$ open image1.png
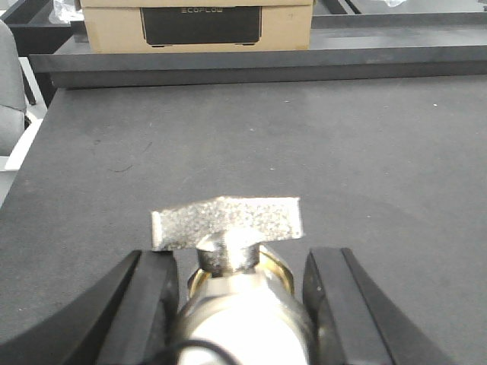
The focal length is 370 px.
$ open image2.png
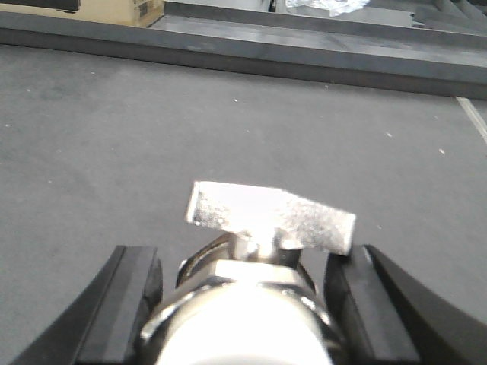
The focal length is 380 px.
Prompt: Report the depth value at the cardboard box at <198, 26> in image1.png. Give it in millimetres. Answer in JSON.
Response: {"value_mm": 786}

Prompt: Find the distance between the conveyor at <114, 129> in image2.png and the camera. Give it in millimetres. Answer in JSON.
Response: {"value_mm": 678}

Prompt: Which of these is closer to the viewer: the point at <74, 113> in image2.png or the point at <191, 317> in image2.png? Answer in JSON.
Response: {"value": "point at <191, 317> in image2.png"}

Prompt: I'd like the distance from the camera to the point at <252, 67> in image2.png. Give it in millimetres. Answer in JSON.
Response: {"value_mm": 862}

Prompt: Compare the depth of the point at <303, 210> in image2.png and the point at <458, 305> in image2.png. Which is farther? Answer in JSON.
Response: {"value": "point at <458, 305> in image2.png"}

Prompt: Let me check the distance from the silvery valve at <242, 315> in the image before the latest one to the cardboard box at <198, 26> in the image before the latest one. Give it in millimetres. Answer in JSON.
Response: {"value_mm": 776}

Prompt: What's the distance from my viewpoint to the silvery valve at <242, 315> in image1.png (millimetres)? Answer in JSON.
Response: {"value_mm": 87}

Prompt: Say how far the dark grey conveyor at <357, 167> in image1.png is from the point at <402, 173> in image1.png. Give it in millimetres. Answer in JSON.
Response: {"value_mm": 75}

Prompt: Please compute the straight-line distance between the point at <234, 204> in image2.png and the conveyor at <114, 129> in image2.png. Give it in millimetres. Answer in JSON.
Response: {"value_mm": 625}

